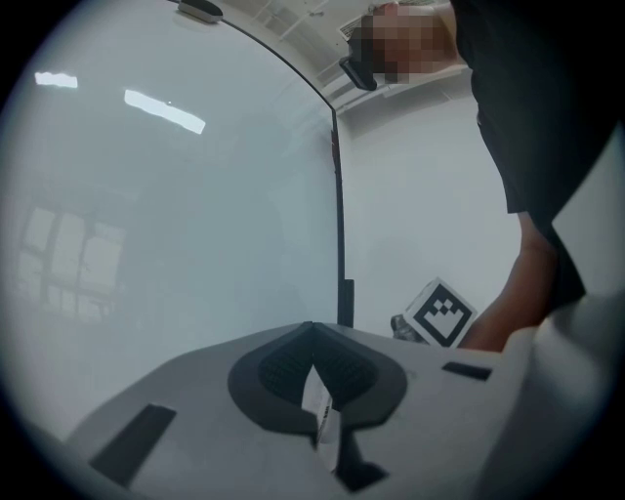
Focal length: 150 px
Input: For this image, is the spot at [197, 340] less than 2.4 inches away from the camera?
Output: No
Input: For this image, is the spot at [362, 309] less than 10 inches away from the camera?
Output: No
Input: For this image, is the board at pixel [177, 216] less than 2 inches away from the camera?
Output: No
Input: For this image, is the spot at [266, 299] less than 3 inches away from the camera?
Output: No
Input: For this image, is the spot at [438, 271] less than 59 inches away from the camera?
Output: Yes
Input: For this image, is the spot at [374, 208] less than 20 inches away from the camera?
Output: No
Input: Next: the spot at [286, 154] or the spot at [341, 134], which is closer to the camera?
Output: The nearer one is the spot at [286, 154].
